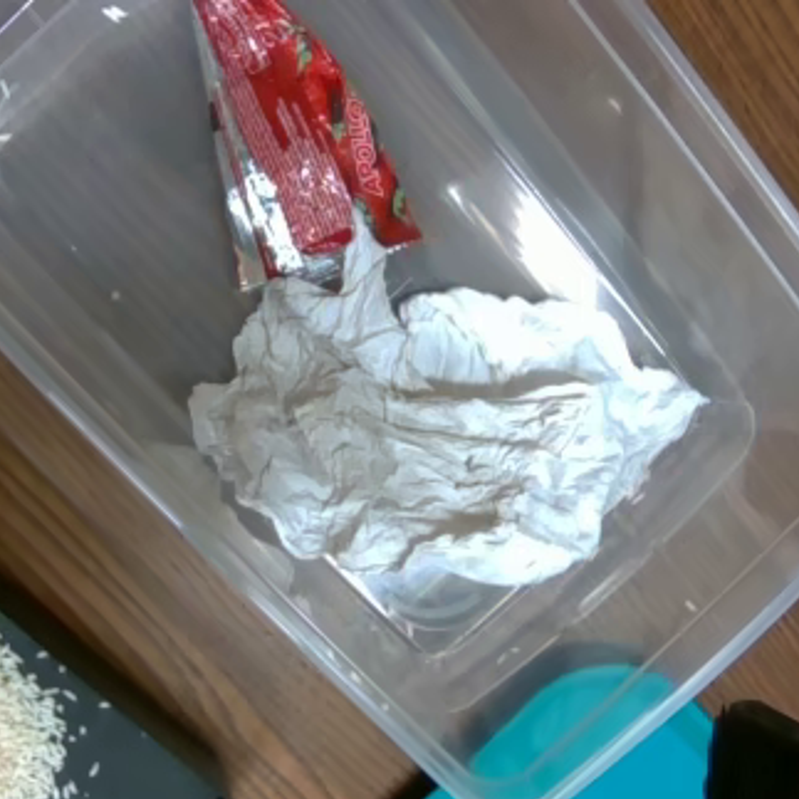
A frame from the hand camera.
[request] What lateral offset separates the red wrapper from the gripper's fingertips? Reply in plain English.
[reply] Looks like 0.8 cm left.
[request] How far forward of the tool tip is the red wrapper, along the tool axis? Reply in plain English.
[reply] Around 21.3 cm forward.
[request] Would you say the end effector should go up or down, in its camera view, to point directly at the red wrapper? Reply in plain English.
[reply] Up.
